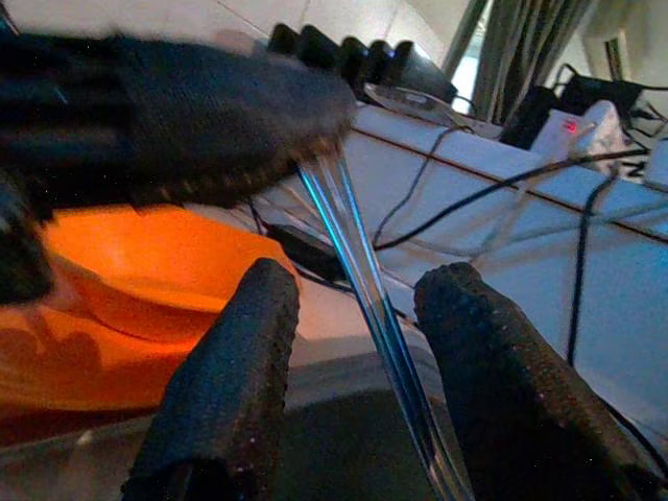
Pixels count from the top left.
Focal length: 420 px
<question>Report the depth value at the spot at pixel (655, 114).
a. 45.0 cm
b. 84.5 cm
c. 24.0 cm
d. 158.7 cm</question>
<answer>a.</answer>
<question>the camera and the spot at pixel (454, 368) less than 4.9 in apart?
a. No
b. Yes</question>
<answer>b.</answer>
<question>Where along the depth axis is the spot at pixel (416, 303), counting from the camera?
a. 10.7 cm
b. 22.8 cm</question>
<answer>a.</answer>
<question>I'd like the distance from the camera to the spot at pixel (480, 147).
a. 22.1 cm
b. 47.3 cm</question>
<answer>b.</answer>
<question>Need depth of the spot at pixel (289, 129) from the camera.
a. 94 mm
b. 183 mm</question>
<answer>a.</answer>
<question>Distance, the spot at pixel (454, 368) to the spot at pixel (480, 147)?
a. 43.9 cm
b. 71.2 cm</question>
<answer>a.</answer>
